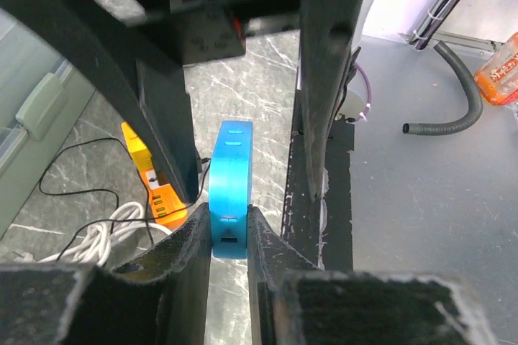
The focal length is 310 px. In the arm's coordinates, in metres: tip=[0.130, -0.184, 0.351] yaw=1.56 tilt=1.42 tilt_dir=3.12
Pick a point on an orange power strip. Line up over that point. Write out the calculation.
Orange power strip: pixel (165, 201)
Where the gripper would land: (231, 210)
Error right in the picture ≈ -0.094 m
Error up in the picture ≈ 0.145 m
Picture right, in the arm's axes = (cos(yaw), sin(yaw)) = (cos(1.56), sin(1.56)) = (0.011, 1.000)
Picture up, in the arm's axes = (-sin(yaw), cos(yaw)) = (-1.000, 0.011)
Move = error right * picture right + error up * picture up = -0.094 * (0.011, 1.000) + 0.145 * (-1.000, 0.011) = (-0.146, -0.092) m
Target = tip + move = (0.130, -0.184) + (-0.146, -0.092) = (-0.016, -0.276) m
Length of the move = sqrt((-0.146)^2 + (-0.092)^2) = 0.173 m
Lined up before moving (within 0.02 m)? 0.173 >= 0.02, so no
